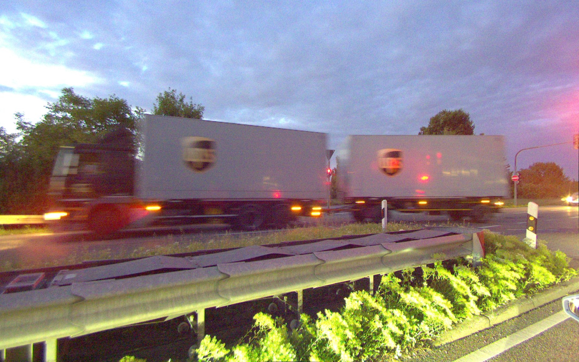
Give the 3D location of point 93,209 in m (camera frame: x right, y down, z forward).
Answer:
(-6.22, 0.79, 9.34)

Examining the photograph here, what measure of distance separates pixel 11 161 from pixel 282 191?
43.5 ft

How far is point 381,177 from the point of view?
44.9 ft

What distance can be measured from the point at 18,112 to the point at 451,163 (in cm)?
2141

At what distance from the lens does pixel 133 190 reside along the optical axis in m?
9.67

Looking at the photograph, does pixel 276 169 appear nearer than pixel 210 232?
No

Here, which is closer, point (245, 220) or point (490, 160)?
point (245, 220)

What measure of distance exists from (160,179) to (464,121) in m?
40.3

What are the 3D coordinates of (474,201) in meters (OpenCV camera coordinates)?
(8.84, 0.83, 14.38)

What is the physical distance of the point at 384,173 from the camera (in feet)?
44.9

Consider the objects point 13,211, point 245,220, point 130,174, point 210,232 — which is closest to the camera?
point 130,174

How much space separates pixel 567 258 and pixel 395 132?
9043 mm

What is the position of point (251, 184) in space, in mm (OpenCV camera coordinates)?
(-1523, 53, 11393)

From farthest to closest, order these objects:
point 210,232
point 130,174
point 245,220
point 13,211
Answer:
1. point 13,211
2. point 245,220
3. point 210,232
4. point 130,174

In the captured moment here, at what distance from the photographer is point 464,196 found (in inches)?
544

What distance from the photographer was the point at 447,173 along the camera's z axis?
13788mm

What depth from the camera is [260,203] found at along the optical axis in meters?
11.7

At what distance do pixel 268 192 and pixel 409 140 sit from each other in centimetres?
716

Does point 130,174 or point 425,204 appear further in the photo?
point 425,204

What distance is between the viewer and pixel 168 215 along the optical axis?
1018cm

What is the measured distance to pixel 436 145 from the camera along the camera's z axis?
1386cm

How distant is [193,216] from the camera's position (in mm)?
10519

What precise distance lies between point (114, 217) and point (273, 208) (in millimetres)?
5517
